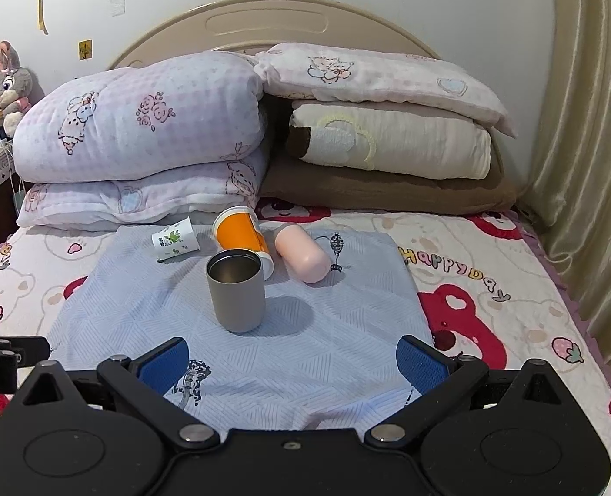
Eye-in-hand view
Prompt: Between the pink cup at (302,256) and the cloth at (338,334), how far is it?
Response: The direct distance between the cloth at (338,334) and the pink cup at (302,256) works out to 14.1 cm.

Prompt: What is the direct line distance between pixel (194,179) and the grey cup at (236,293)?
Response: Measured in 3D, the distance from pixel (194,179) to the grey cup at (236,293) is 33.0 cm.

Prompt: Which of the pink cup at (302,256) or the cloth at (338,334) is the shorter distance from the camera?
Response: Between the pink cup at (302,256) and the cloth at (338,334), the one that comes first in depth is the cloth.

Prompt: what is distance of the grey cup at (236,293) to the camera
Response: From the lens, the grey cup at (236,293) is about 39.8 cm away.

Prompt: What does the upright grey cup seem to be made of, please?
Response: Metal, by the look of it.

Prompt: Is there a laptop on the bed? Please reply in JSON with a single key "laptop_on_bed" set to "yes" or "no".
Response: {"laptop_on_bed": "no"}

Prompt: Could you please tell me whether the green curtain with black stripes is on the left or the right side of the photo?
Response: It's on the right, but it's plain beige.

